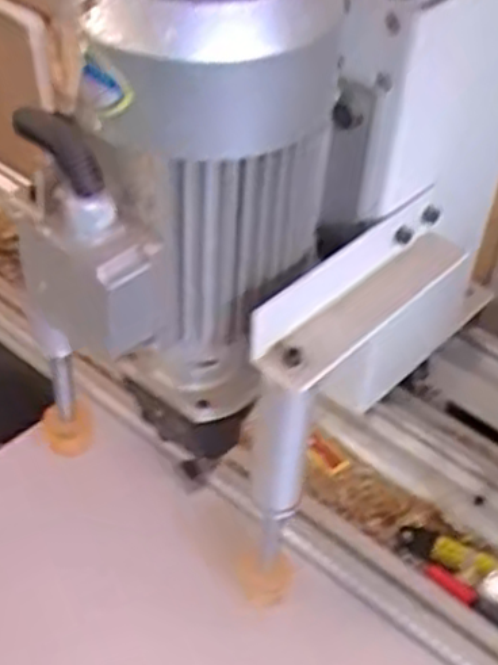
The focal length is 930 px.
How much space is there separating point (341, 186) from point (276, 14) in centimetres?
14.9

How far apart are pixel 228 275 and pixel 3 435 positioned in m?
0.39

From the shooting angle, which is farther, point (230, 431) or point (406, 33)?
point (230, 431)

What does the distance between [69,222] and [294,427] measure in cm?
18.3

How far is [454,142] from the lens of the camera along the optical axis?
0.64 m

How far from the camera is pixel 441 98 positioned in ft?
2.00

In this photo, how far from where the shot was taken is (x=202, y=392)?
2.195 feet

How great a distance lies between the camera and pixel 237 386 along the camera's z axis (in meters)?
0.67

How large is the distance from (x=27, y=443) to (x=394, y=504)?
332 millimetres

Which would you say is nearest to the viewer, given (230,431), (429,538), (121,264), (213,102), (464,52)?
(213,102)

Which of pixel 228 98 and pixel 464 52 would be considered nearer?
pixel 228 98

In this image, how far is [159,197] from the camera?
0.52 metres

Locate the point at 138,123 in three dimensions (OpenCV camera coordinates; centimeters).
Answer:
(-5.7, -10.6, 49.1)

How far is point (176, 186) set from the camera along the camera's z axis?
0.50m

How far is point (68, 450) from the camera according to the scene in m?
0.80

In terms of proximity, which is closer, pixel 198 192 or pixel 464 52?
pixel 198 192

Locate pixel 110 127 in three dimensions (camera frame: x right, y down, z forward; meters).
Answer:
(-0.073, -0.106, 0.499)

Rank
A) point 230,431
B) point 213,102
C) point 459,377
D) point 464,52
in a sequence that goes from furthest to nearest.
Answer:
point 459,377 → point 230,431 → point 464,52 → point 213,102

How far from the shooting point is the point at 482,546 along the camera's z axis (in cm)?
77.7

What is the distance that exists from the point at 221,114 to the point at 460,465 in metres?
0.46

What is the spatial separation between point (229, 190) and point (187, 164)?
28mm

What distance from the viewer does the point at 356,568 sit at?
750 millimetres

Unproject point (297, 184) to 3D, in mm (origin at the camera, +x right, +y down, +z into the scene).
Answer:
(28, -84, 545)
